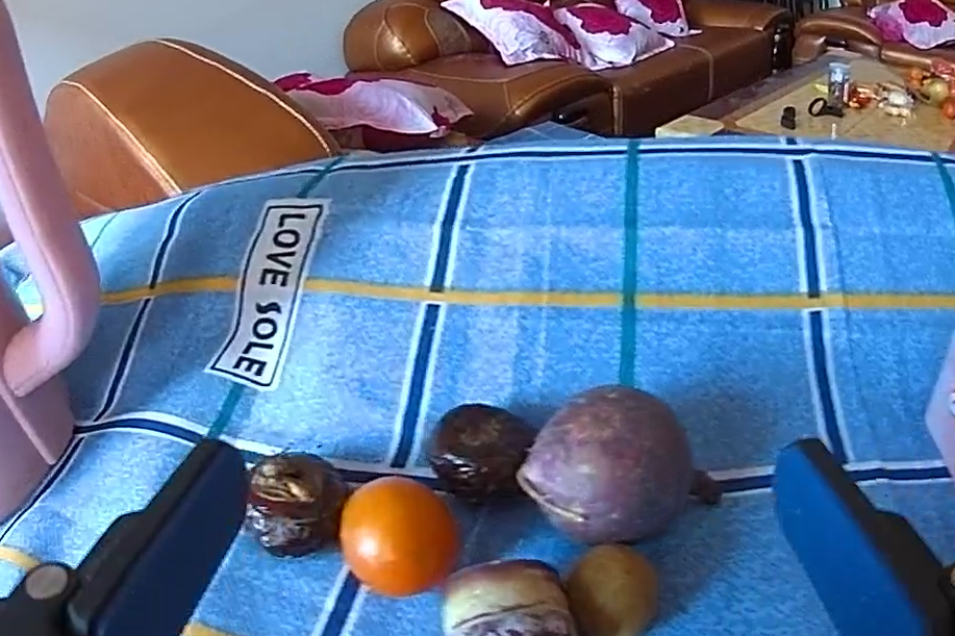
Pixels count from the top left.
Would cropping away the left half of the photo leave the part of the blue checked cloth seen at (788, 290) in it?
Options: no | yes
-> yes
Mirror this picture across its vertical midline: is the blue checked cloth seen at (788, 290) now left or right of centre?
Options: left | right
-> left
